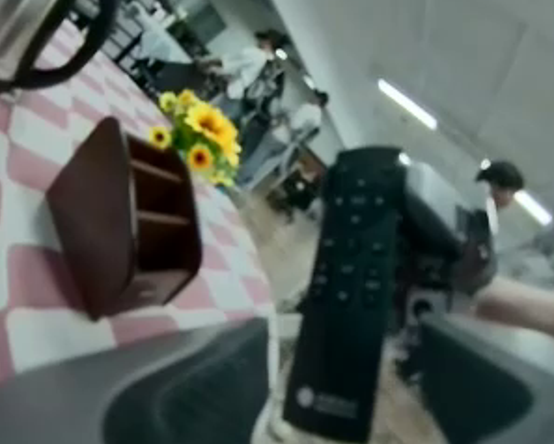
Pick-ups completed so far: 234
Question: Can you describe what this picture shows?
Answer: A gripper's dark-padded fingers are around a black remote control beside a table with a pink and white checked cover, a brown divided box and yellow flowers, with people in the room behind.

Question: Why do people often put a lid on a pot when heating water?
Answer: A lid keeps the heat in, so the water boils sooner.

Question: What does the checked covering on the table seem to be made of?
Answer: Cloth or fabric

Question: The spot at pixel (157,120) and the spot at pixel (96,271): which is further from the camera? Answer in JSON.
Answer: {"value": "spot at pixel (157,120)"}

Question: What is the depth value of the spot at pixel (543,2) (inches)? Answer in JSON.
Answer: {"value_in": 55.0}

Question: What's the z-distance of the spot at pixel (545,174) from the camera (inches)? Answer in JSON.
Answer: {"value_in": 117.7}

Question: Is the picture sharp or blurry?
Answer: It is rather blurry, especially in the background.

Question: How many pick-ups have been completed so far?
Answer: 234 pick-ups have been completed so far.

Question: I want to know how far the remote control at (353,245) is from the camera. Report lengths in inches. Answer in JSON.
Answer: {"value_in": 4.6}

